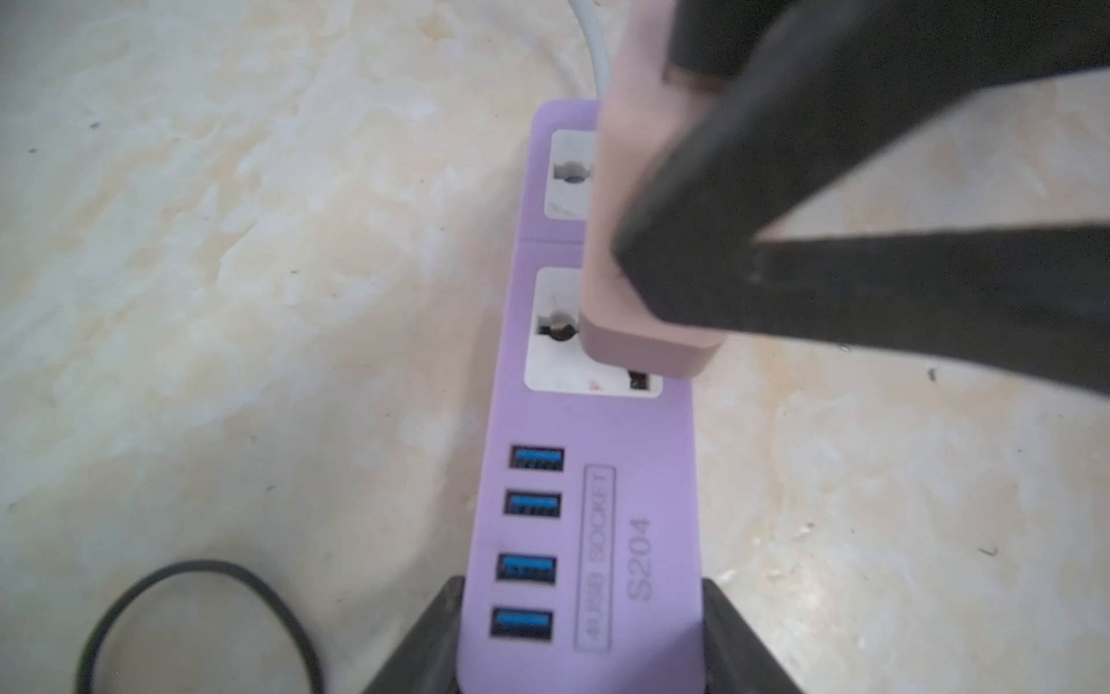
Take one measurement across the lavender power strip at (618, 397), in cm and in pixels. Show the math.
Real size ≈ 4.4 cm
Edge pixels: (492, 397), (691, 397)
Size in the image = 691 − 492 = 199 px
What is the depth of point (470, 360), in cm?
12.4
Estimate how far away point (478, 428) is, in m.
0.116
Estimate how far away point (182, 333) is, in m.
0.124
